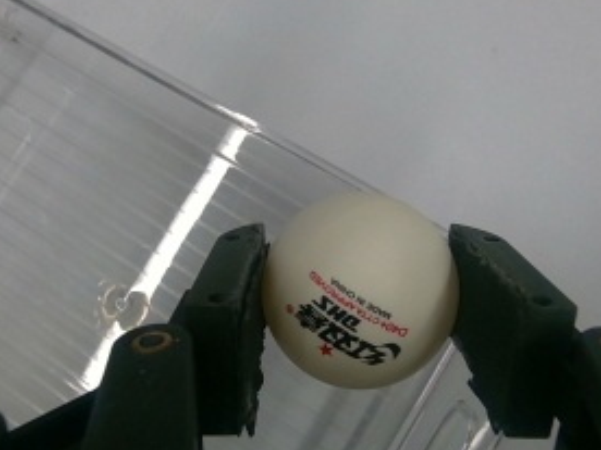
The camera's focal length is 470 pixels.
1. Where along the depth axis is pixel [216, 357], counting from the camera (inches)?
It's 2.9 in away.
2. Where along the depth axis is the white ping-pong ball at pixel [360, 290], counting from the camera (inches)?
It's 3.2 in away.
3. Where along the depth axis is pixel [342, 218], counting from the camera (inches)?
It's 3.6 in away.
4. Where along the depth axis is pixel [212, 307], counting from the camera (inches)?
It's 2.8 in away.
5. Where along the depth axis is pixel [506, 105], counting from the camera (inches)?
It's 7.9 in away.
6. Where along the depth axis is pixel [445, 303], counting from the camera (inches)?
It's 3.4 in away.
